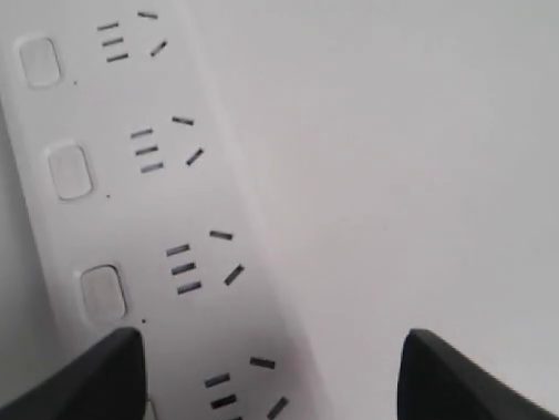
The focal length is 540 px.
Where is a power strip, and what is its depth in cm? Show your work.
Pixel: (151, 246)
Endpoints: (46, 283), (256, 223)
Span in pixels = sqrt((256 - 46)**2 + (283 - 223)**2) = 218 px
Actual span ~ 6.7 cm
Distance = focal length * actual span / span in pixels = 540 * 6.7 / 218 = 16.6 cm
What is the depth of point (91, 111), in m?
0.182
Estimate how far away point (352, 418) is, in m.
0.187
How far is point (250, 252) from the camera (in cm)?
17.2
